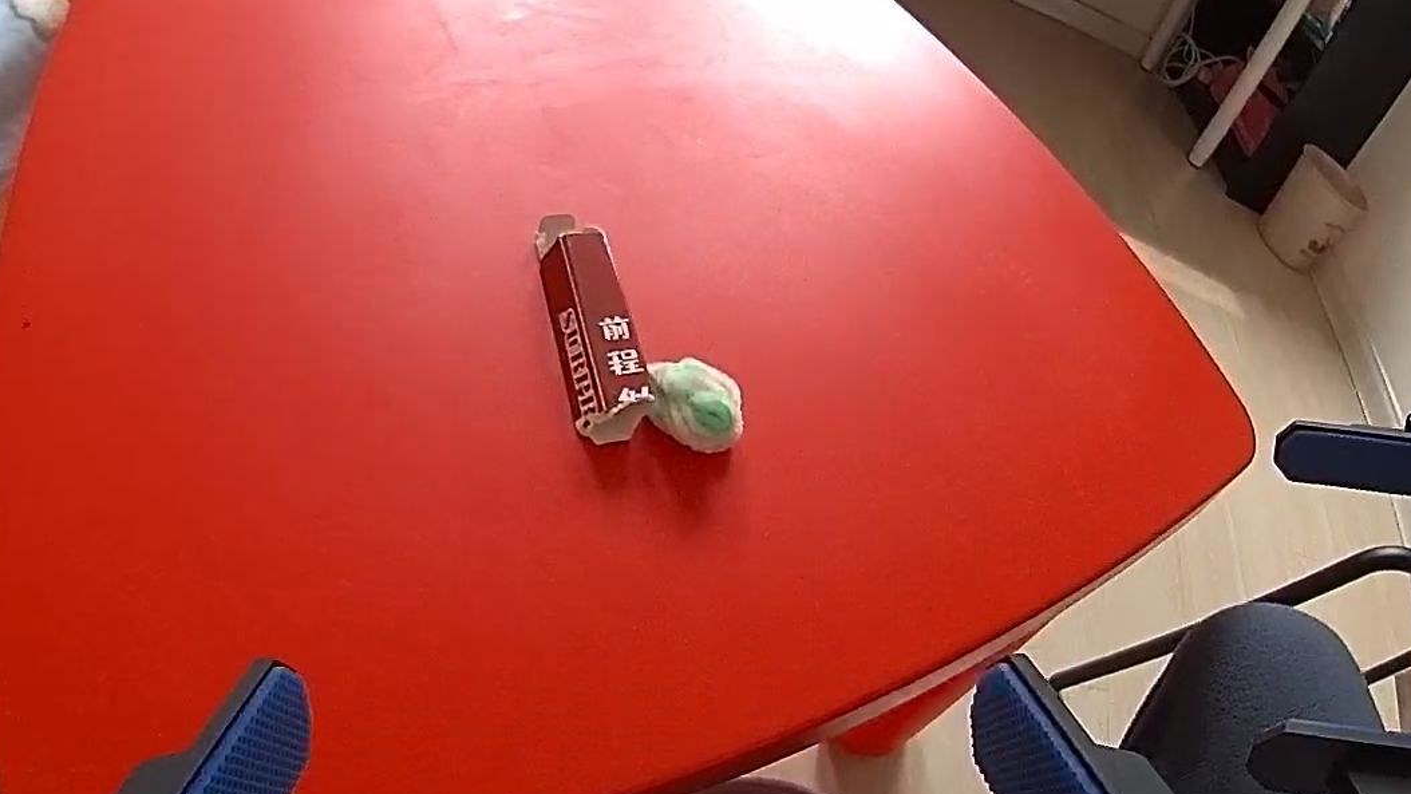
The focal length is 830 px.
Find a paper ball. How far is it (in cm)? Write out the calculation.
Location: (700, 406)
Opposite edges: (651, 403), (742, 409)
Size in pixels = sqrt((742 - 651)^2 + (409 - 403)^2) = 91 px
Real size: about 2.8 cm
Distance from the camera = focal length * real size / size in pixels = 830 * 2.8 / 91 = 25.5 cm
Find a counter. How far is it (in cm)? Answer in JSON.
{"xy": [392, 182], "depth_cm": 30.8}
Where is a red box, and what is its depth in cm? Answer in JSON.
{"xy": [591, 346], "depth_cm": 25.8}
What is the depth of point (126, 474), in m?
0.221
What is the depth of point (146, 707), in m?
0.186
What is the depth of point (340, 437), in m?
0.242
